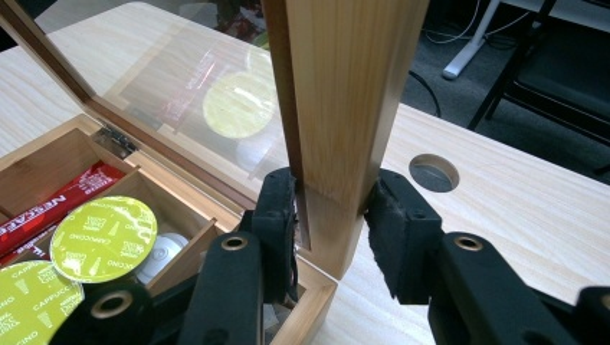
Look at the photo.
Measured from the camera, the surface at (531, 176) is 317 mm away.
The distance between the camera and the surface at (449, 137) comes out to 348 mm.
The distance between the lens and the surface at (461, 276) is 59 mm.
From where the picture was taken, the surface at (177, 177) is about 204 mm away.
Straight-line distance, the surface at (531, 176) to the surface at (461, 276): 329 mm.
